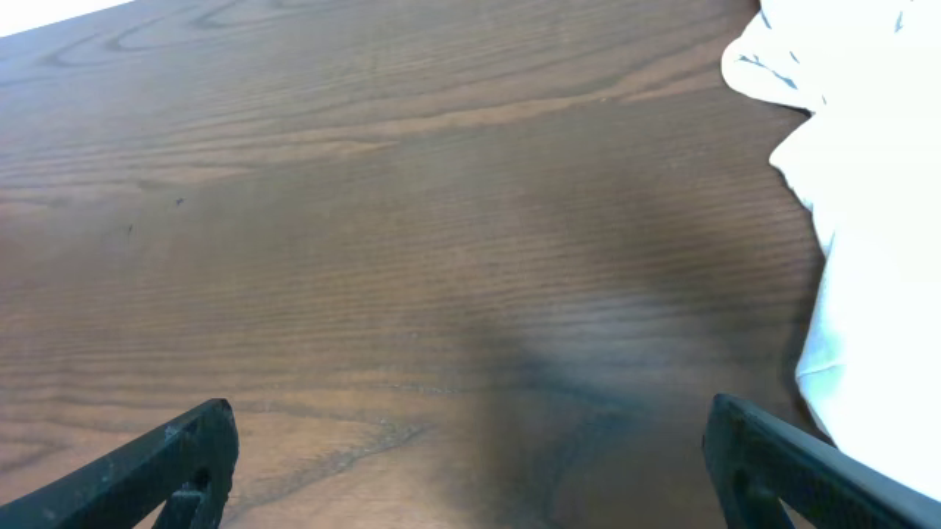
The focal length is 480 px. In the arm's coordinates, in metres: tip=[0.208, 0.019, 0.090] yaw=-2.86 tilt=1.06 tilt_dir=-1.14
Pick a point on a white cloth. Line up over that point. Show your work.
White cloth: at (831, 58)
Going straight down, the gripper lands at: (532, 507)
Gap right in the picture ≈ 0.163 m
Gap up in the picture ≈ 0.192 m
Picture right, in the arm's axes = (cos(yaw), sin(yaw)) = (cos(-2.86), sin(-2.86)) = (-0.961, -0.278)
Picture up, in the arm's axes = (-sin(yaw), cos(yaw)) = (0.278, -0.961)
Move = gap right × picture right + gap up × picture up = 0.163 × (-0.961, -0.278) + 0.192 × (0.278, -0.961) = (-0.103, -0.230) m
Goal = tip + move = (0.208, 0.019) + (-0.103, -0.230) = (0.105, -0.211) m
Length of the move = √((-0.103)² + (-0.230)²) = 0.252 m
Lined up before moving (within 0.02 m)? 0.252 ≥ 0.02, so no
